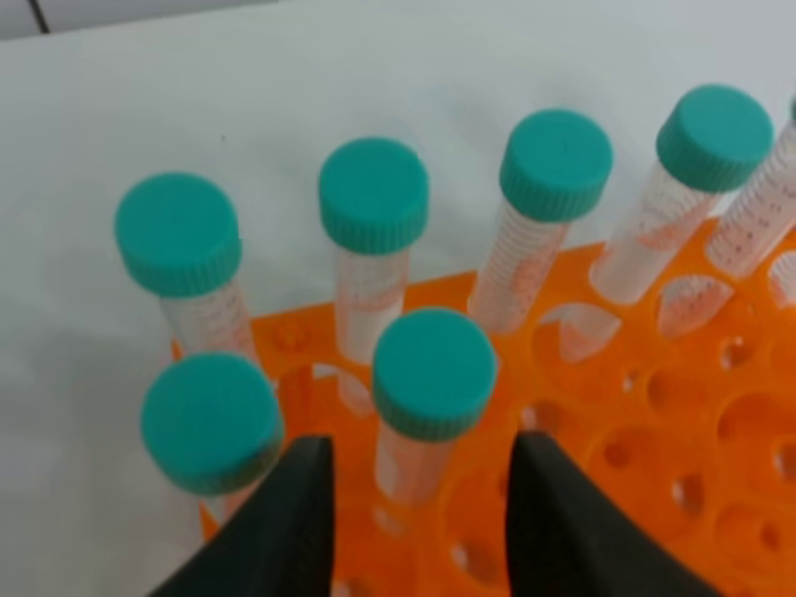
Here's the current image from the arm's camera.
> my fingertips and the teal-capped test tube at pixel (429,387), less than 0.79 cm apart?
No
